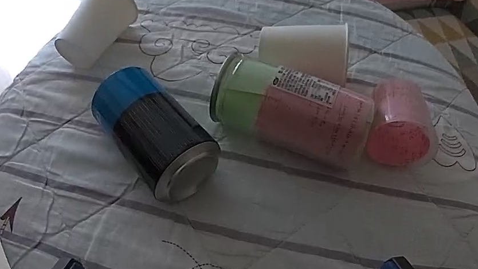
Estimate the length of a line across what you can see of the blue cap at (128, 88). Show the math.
Actual size ≈ 6.0 cm
Edges: (94, 116), (148, 73)
Apparent size = √((148 - 94)² + (116 - 73)²) = 69 px
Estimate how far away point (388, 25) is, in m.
0.418
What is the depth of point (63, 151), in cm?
31.4
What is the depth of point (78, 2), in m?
1.617
